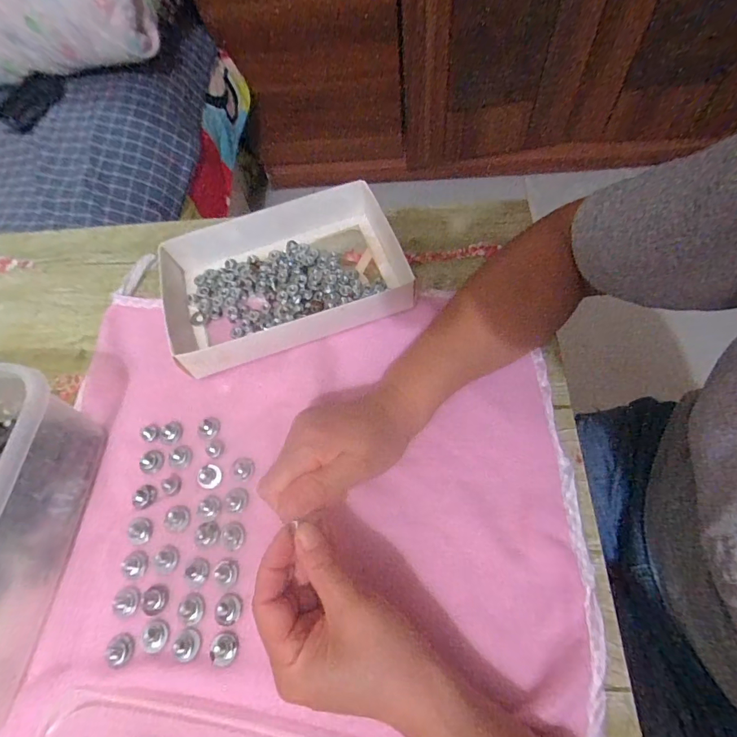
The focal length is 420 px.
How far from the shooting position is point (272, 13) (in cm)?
103.0

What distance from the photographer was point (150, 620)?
11.25 inches

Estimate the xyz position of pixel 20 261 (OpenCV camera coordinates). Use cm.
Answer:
(-38.9, -11.9, 46.9)

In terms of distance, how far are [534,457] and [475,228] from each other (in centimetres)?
23.7

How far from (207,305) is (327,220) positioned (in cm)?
14.7

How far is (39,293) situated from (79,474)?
0.23 meters

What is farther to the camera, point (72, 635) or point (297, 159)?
point (297, 159)

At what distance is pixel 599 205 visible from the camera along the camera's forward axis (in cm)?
30.8

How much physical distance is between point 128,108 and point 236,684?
979mm

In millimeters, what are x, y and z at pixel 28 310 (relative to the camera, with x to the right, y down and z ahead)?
(-348, -59, 430)

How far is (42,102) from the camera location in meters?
0.81

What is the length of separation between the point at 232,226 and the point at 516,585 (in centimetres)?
37.7

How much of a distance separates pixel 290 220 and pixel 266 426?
21.0cm

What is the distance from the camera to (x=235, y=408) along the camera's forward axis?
13.66 inches

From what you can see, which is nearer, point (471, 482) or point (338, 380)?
point (471, 482)

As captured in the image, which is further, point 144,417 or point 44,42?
point 44,42

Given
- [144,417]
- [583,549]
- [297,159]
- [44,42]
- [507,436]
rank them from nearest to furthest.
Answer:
1. [583,549]
2. [507,436]
3. [144,417]
4. [44,42]
5. [297,159]

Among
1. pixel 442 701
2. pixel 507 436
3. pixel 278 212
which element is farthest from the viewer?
pixel 278 212

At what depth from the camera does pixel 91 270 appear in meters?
0.45

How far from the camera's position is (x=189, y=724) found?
0.852 ft

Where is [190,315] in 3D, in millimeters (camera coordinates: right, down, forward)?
(-166, -50, 393)

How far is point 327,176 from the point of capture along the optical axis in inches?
74.46

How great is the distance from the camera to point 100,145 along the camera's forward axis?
0.76 m
